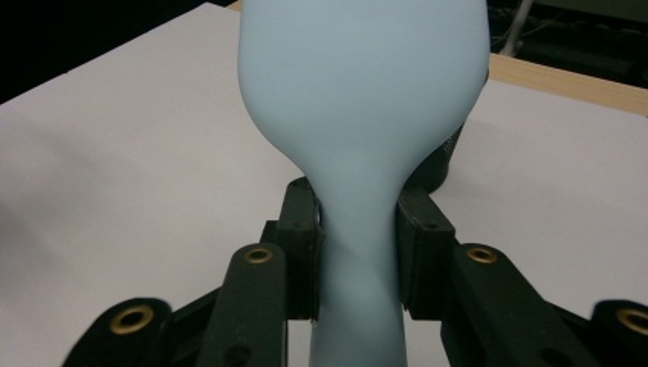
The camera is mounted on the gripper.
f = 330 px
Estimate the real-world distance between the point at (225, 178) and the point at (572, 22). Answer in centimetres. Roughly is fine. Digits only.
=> 207
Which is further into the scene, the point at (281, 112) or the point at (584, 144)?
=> point at (584, 144)
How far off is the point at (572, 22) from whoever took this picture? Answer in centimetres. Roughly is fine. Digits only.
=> 166
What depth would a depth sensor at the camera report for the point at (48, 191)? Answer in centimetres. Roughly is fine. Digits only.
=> 29
